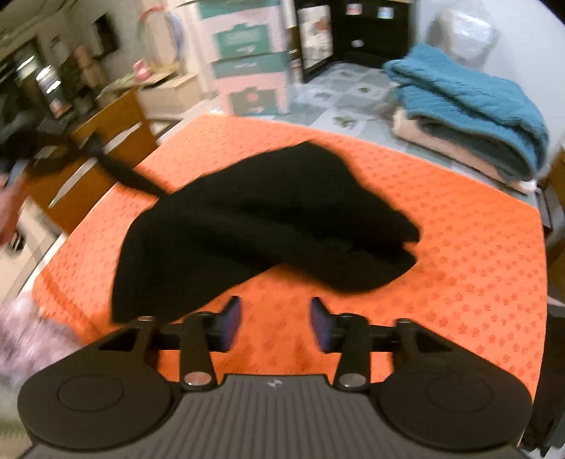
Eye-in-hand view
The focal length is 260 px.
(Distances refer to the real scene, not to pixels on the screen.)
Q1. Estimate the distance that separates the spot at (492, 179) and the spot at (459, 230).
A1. 18.1 centimeters

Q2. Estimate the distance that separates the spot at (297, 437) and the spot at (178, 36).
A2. 313.1 centimeters

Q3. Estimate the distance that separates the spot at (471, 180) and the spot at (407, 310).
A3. 29.2 centimeters

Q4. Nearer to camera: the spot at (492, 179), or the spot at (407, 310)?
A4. the spot at (407, 310)

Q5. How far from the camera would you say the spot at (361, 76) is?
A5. 67.8 centimeters

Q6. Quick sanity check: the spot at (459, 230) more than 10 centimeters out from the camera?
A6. yes

